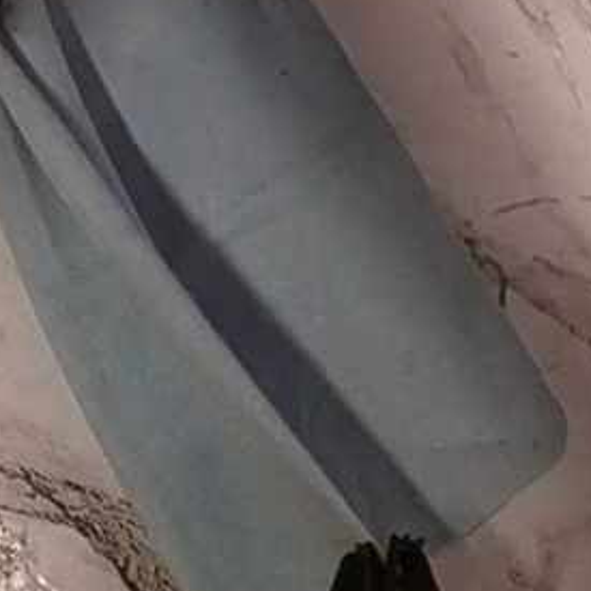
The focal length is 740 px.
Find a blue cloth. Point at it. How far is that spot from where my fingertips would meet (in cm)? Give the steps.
Where the fingertips would meet: pixel (386, 583), depth ≈ 9.4 cm
Blue cloth: pixel (301, 379), depth ≈ 12.6 cm
Ahead = object depth − fingertip depth = 12.6 − 9.4 = 3.2 cm
Right of the fingertips ≈ -1.4 cm
Down from the fingertips ≈ -2.2 cm
Total distance = √(ahead² + right² + down²) = √(3.2² + (-1.4)² + (-2.2)²) = 4.1 cm
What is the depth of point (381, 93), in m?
0.146
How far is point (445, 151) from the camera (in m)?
0.146
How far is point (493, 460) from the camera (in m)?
0.130
